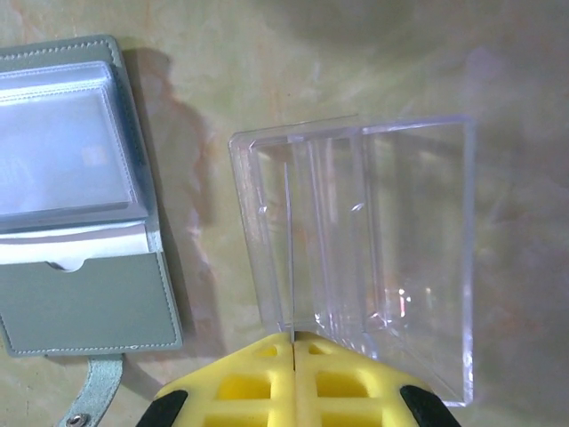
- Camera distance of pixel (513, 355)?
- 0.189 metres
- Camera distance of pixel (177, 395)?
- 0.062 metres
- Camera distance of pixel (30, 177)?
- 0.161 metres
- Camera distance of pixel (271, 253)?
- 0.179 metres
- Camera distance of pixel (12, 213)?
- 0.169 metres
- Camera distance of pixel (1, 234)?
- 0.176 metres
